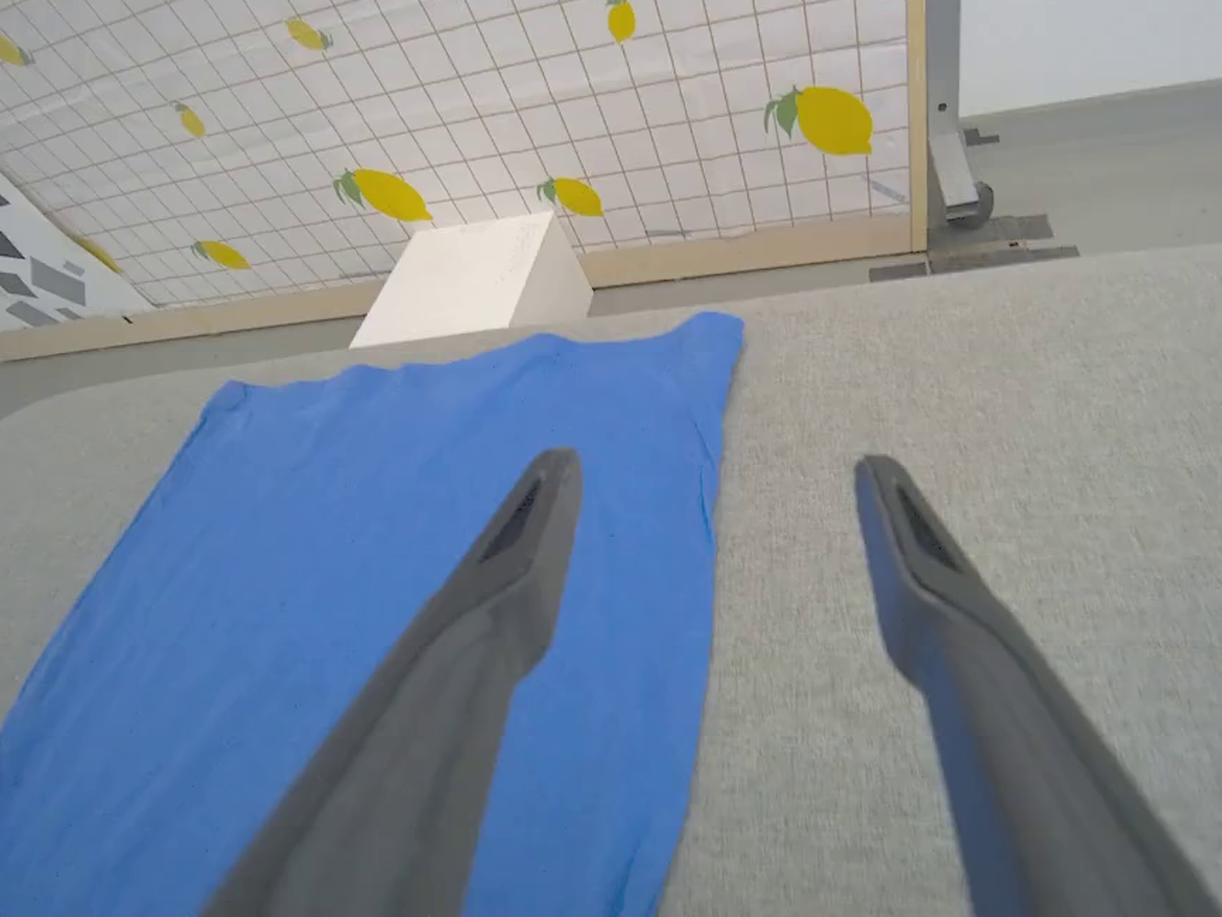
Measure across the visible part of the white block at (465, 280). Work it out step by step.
Physical size ≈ 26.4 cm
Edges: (380, 293), (578, 263)
Size in the image = √((578 − 380)² + (293 − 263)²) = 200 px
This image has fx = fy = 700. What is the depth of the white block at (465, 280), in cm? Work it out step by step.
Depth = focal length × physical size / size in the image = 700 × 26.4 / 200 = 92.4 cm
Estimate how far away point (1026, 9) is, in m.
0.854
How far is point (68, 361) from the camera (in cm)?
132.5
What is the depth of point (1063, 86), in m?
0.922
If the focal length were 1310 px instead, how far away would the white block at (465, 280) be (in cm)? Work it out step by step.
Depth = focal length × physical size / size in the image = 1310 × 26.4 / 200 = 172.9 cm
